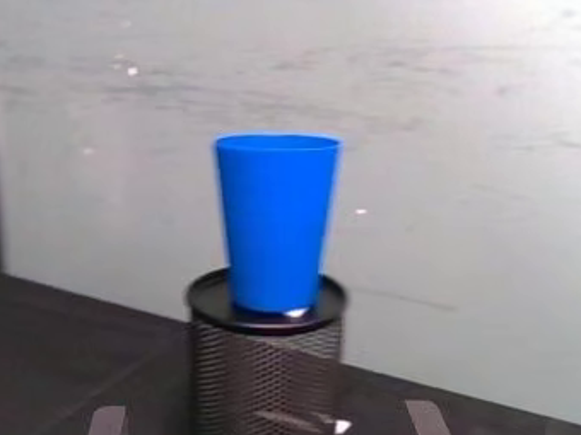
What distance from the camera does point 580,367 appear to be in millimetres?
695

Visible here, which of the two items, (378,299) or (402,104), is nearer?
(402,104)

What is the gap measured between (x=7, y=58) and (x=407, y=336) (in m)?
0.699

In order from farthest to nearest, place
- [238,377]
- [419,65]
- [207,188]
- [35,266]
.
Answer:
[35,266] > [207,188] > [419,65] > [238,377]

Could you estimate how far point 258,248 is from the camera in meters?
0.326

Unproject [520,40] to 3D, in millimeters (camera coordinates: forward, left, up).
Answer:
(648, -212, 166)

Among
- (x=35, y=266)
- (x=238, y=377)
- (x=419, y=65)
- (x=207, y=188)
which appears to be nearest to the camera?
(x=238, y=377)

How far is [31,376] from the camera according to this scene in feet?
1.476

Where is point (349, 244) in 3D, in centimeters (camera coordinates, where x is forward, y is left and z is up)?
(77.9, -6.5, -3.1)

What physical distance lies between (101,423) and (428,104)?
59.9cm

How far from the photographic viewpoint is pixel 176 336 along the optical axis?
524mm

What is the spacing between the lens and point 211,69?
0.811 metres

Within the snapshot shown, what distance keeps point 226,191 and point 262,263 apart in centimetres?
3.9

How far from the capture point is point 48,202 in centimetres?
99.8

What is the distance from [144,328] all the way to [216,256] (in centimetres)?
34.0

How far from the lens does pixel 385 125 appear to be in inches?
28.61

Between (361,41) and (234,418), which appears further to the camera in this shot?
(361,41)

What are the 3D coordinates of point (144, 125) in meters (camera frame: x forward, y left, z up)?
(0.877, 0.194, 0.123)

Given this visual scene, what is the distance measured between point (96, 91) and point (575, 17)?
1.935ft

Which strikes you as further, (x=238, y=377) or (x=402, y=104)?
(x=402, y=104)

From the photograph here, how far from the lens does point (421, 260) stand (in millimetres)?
744

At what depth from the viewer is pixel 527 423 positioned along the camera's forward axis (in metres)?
0.432

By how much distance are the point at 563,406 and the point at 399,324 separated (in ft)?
0.591
